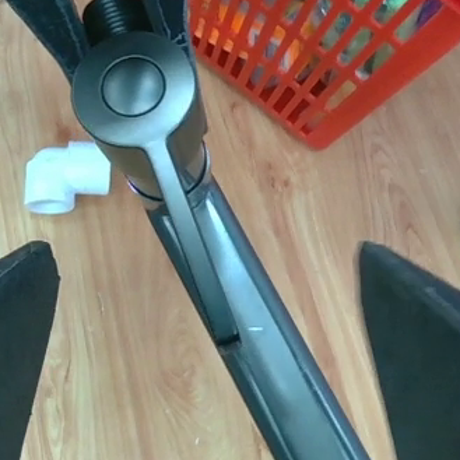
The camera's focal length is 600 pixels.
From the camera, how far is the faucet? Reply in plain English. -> Maybe 5.5 in.
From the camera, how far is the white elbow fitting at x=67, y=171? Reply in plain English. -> Maybe 16.1 in.
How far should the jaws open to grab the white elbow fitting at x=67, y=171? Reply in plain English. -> Around 2.2 in across.
